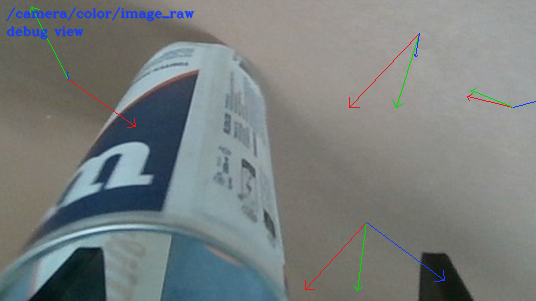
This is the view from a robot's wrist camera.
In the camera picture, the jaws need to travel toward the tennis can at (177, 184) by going up.
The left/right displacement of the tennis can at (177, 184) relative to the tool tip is 2.4 cm to the left.
